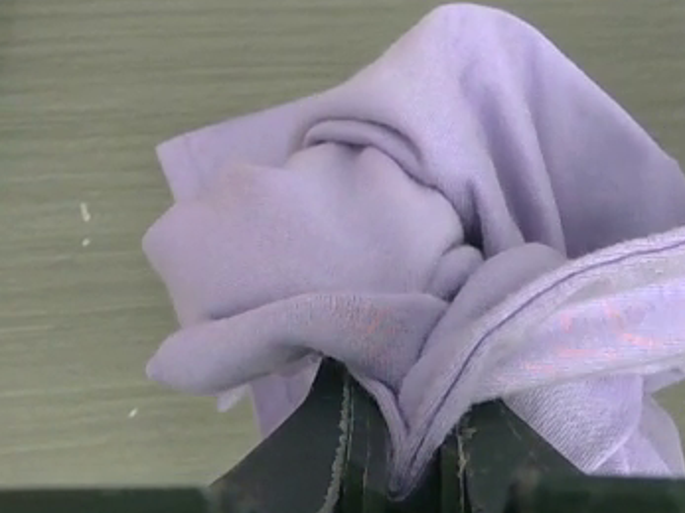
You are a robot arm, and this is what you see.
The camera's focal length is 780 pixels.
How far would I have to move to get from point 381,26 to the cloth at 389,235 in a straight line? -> 14.7 in
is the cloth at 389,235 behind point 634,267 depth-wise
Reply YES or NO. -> YES
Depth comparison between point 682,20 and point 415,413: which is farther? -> point 682,20
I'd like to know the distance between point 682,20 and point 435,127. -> 16.5 in
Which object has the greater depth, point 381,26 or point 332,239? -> point 381,26
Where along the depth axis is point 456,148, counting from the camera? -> 6.4 in
